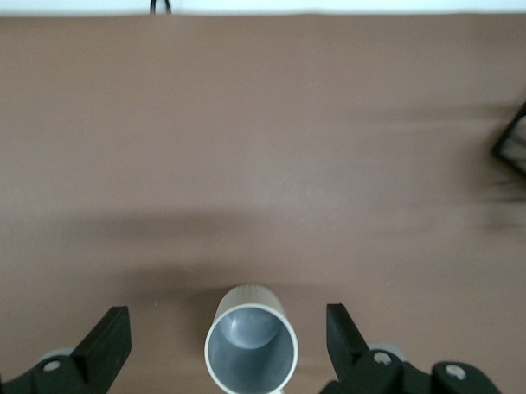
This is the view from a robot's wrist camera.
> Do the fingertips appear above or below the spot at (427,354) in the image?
above
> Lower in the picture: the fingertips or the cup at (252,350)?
the cup at (252,350)
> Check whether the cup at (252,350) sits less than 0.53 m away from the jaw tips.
yes
